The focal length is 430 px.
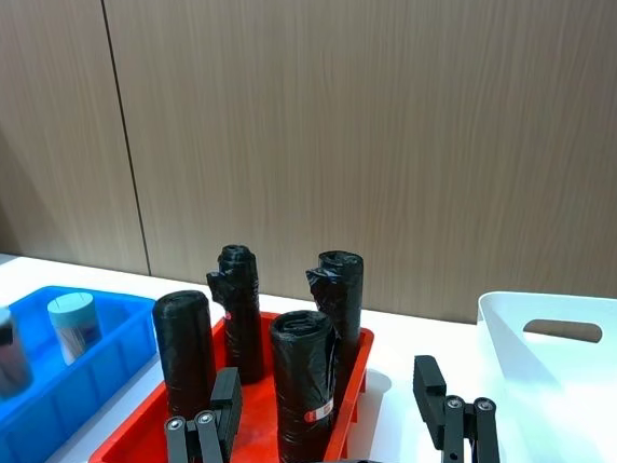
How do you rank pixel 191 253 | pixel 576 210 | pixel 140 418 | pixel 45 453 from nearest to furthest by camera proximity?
pixel 140 418 → pixel 45 453 → pixel 576 210 → pixel 191 253

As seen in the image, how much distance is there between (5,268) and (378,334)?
0.711 m

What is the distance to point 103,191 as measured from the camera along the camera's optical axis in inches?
28.91

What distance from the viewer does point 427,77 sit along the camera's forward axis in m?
0.508

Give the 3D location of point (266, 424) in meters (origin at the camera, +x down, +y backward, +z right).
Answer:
(0.196, -0.425, -0.042)

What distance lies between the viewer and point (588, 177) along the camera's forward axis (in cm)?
48.1

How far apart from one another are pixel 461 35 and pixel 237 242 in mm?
423

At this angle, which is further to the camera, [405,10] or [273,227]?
[273,227]

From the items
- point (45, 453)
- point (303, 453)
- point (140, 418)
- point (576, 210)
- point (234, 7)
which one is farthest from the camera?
point (234, 7)

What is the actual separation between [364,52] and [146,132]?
1.173 ft

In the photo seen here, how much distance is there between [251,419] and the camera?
1.417 feet

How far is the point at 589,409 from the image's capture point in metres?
0.427

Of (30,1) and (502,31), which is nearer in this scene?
(502,31)

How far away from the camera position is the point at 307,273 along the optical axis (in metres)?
0.420

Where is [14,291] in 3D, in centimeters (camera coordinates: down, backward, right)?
(10.2, -71.8, -49.6)

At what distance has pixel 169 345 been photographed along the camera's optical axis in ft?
1.107

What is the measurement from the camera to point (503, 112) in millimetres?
491

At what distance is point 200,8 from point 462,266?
495mm

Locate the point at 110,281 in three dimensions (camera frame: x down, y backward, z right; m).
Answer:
(0.088, -0.750, -0.348)

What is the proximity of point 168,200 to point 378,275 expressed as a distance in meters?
0.357

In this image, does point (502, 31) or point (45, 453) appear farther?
point (502, 31)

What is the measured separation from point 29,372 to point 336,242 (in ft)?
1.294

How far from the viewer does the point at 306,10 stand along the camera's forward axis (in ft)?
1.743
